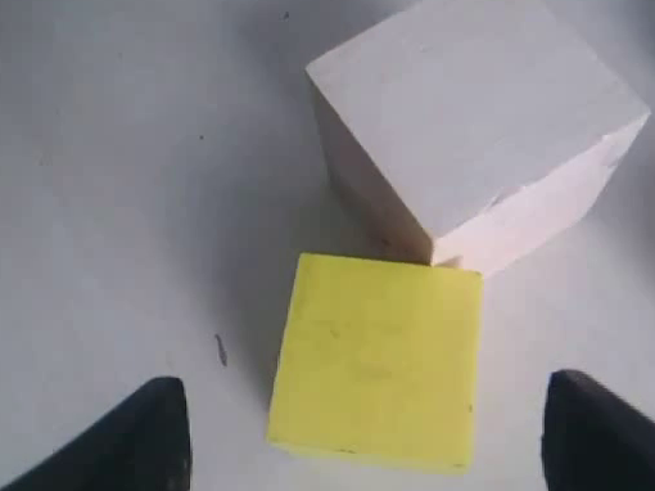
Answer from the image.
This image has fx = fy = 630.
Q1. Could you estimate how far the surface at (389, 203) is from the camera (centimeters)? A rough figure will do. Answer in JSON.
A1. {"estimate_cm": 21}

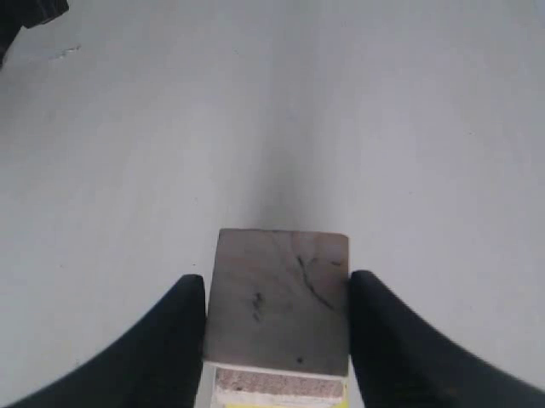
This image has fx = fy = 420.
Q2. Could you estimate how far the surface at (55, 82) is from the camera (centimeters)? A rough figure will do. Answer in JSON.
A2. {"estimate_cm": 48}

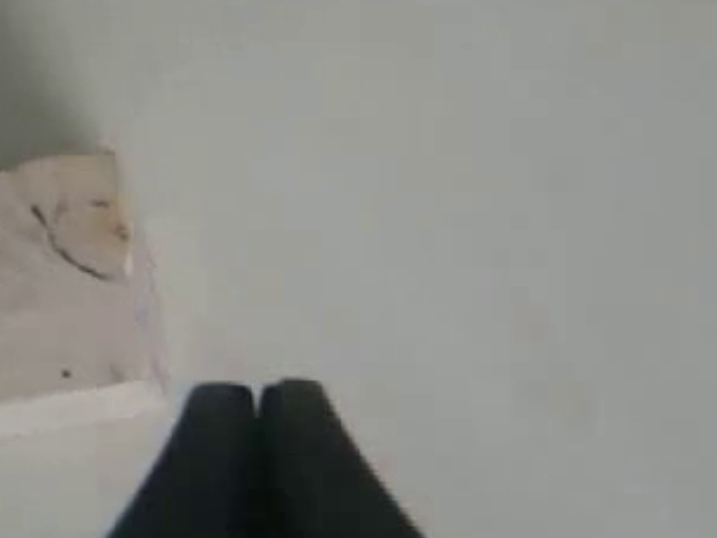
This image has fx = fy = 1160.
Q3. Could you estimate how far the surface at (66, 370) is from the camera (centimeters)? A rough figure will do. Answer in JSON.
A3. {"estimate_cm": 19}

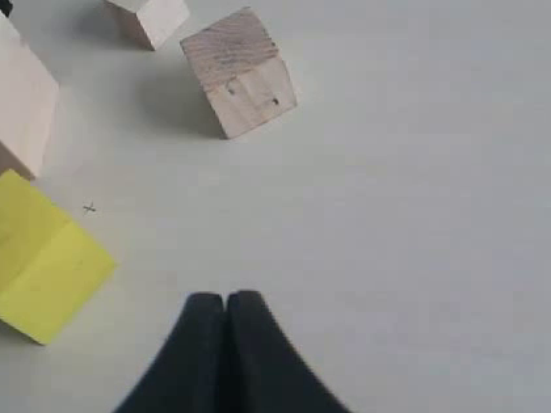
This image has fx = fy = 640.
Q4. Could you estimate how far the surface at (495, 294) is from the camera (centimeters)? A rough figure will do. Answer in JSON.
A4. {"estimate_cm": 33}

